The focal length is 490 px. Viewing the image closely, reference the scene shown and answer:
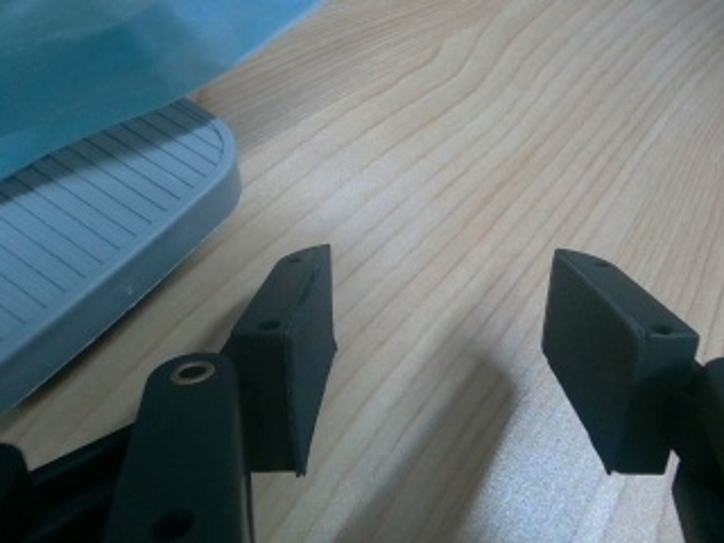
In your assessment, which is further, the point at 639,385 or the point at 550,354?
the point at 550,354

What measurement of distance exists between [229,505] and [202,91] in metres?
0.125

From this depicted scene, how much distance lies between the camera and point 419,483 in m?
0.097

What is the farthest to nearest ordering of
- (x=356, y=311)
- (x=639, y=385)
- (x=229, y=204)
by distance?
1. (x=356, y=311)
2. (x=229, y=204)
3. (x=639, y=385)

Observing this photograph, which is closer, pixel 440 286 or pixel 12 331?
pixel 12 331

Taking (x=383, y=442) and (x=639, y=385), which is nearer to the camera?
(x=639, y=385)

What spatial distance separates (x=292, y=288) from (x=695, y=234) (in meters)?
0.133

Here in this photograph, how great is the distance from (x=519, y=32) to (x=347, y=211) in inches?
4.59

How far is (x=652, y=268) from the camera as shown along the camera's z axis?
0.136 meters

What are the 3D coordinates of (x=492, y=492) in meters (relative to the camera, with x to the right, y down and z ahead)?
(0.027, 0.045, 0.098)

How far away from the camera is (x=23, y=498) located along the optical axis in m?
0.055

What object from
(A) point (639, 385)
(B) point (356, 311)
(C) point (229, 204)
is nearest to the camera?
(A) point (639, 385)

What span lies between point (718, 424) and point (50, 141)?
99 millimetres

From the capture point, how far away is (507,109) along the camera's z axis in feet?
0.532

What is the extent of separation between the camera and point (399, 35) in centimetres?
17.4

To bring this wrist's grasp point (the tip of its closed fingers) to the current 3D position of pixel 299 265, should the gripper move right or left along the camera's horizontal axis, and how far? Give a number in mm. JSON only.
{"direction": "left", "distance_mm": 28}

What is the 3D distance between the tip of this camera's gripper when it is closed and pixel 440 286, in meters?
0.011

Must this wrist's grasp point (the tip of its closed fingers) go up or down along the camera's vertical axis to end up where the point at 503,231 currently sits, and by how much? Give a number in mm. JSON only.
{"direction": "up", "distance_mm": 19}

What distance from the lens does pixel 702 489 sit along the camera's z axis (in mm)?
61

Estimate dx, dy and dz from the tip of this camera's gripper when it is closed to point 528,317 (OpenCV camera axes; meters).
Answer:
(0.024, 0.004, 0.009)

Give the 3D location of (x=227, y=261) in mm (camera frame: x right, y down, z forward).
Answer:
(-31, -2, 117)

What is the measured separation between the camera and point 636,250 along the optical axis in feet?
0.453

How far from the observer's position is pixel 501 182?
5.68 inches

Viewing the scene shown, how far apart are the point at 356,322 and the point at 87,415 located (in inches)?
2.20

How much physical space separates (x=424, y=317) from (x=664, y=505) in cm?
6.6

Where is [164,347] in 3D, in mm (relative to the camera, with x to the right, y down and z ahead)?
(-41, 16, 105)

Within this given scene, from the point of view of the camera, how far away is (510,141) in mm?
154
